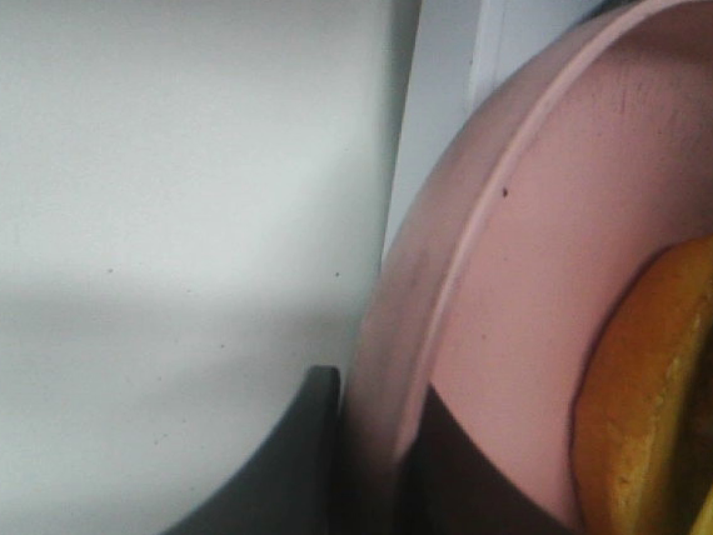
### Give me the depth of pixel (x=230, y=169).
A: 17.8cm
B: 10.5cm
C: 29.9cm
A

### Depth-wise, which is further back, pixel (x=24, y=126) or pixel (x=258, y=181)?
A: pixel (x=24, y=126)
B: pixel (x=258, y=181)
B

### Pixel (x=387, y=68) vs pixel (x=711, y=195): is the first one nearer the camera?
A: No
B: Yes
A

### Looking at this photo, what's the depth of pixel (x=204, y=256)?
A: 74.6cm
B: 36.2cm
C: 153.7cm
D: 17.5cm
D

